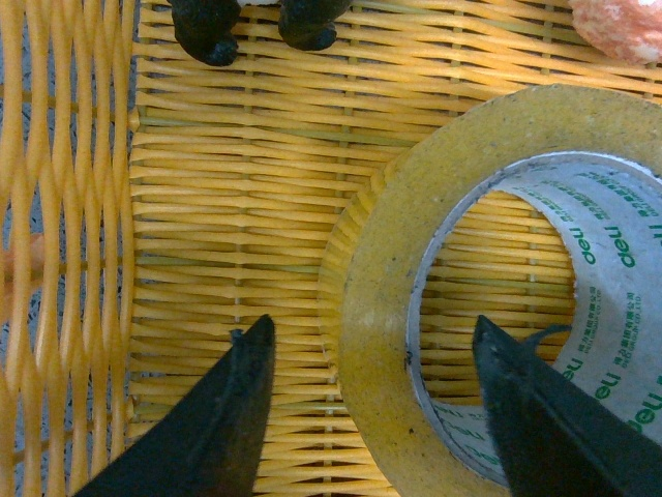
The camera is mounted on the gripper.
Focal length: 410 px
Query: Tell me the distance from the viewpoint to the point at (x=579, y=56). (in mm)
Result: 146 millimetres, roughly.
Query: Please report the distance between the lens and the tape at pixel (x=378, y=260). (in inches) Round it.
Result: The camera is 3 inches from the tape at pixel (x=378, y=260).
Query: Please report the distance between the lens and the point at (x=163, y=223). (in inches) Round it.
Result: Approximately 5 inches.
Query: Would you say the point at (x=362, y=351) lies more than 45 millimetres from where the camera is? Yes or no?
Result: Yes.
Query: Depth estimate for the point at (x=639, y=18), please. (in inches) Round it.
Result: 4 inches, roughly.
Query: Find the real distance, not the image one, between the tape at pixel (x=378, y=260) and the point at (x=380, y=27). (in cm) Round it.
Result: Best guess: 9 centimetres.
